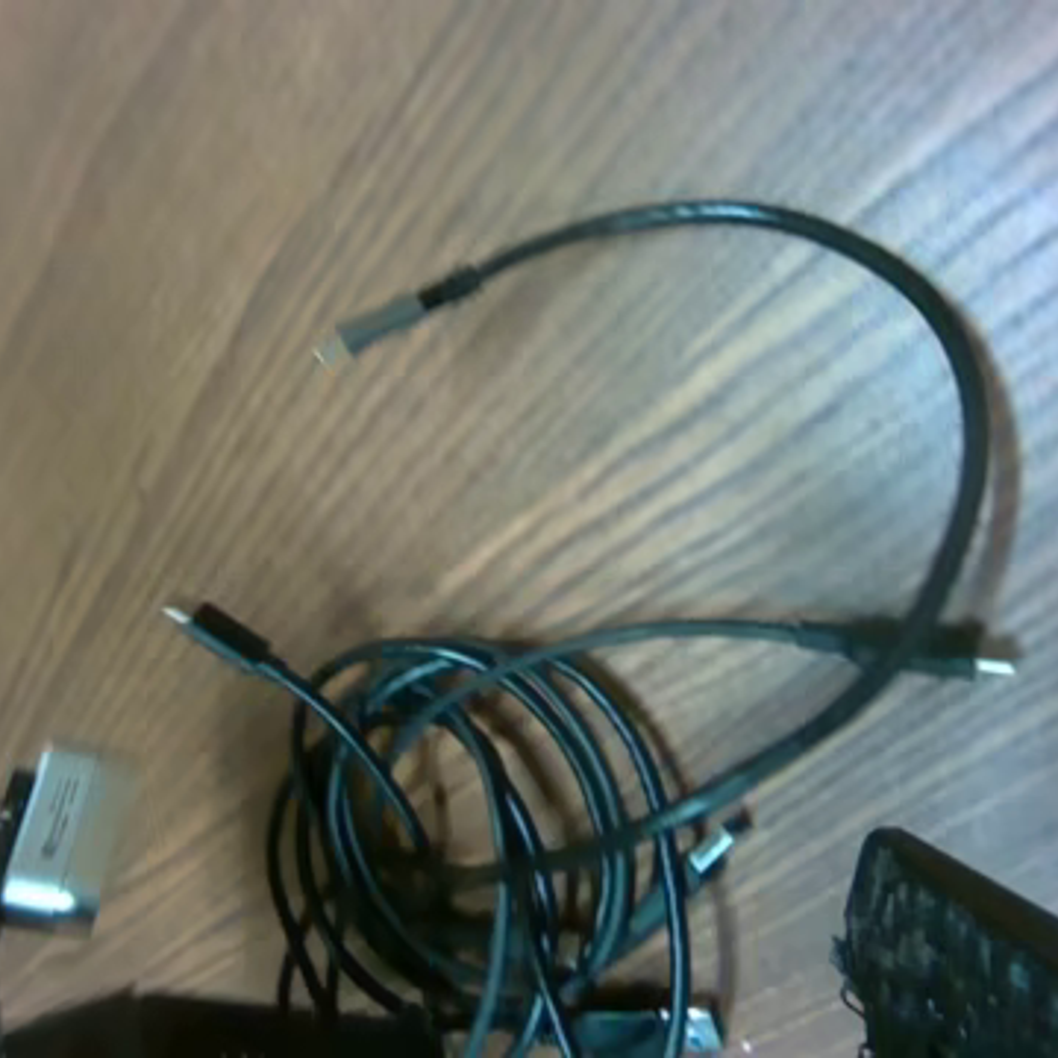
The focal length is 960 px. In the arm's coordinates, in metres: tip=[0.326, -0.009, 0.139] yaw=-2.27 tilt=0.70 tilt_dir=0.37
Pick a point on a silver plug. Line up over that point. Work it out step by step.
Silver plug: pixel (63, 833)
Going straight down, the gripper lands at: (811, 624)
Offset right in the image: about -0.145 m
Offset up in the image: about -0.056 m
Image right, in the arm's axes = (cos(yaw), sin(yaw)) = (cos(-2.27), sin(-2.27)) = (-0.644, -0.765)
Image up, in the arm's axes = (-sin(yaw), cos(yaw)) = (0.765, -0.644)
Move = offset right * image right + offset up * image up = -0.145 * (-0.644, -0.765) + (-0.056) * (0.765, -0.644) = (0.051, 0.147) m
New position = tip + move = (0.326, -0.009) + (0.051, 0.147) = (0.377, 0.138) m
Length of the move = sqrt(0.051^2 + 0.147^2) = 0.156 m
Lined up already (within 0.02 m)? 0.156 >= 0.02, so no
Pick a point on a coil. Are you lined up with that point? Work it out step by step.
Coil: pixel (489, 809)
Going straight down, the gripper lands at: (811, 624)
Offset right in the image: about -0.079 m
Offset up in the image: about -0.061 m
Image right, in the arm's axes = (cos(yaw), sin(yaw)) = (cos(-2.27), sin(-2.27)) = (-0.644, -0.765)
Image up, in the arm's axes = (-sin(yaw), cos(yaw)) = (0.765, -0.644)
Move = offset right * image right + offset up * image up = -0.079 * (-0.644, -0.765) + (-0.061) * (0.765, -0.644) = (0.004, 0.100) m
New position = tip + move = (0.326, -0.009) + (0.004, 0.100) = (0.330, 0.091) m
Length of the move = sqrt(0.004^2 + 0.100^2) = 0.100 m
Lined up (within 0.02 m)? 0.100 >= 0.02, so no
